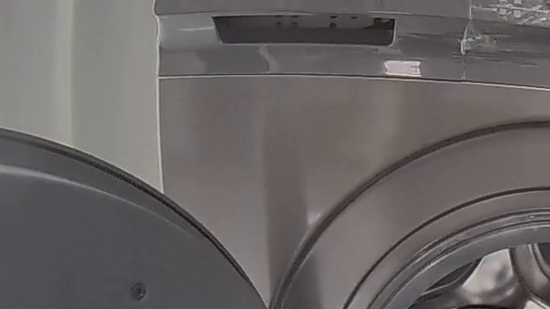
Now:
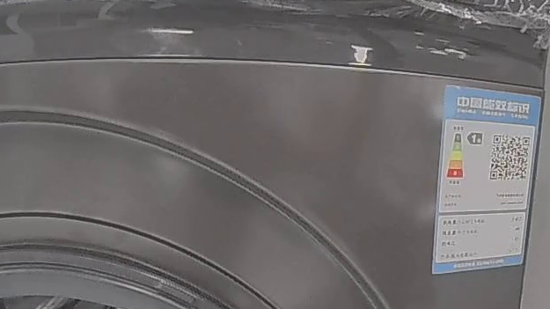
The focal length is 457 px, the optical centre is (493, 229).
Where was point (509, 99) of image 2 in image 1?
out of view
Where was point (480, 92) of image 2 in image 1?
out of view
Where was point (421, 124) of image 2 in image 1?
out of view
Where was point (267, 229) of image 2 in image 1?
out of view
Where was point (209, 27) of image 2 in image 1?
out of view
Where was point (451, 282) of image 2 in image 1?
out of view
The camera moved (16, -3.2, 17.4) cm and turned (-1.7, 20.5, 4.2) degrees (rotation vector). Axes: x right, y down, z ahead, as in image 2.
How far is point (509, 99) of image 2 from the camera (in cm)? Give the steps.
In image 1: out of view, so can't triangulate
Depth by eye ≈ 26.4 cm
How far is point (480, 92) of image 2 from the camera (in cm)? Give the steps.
In image 1: out of view, so can't triangulate
Depth by eye ≈ 25.2 cm
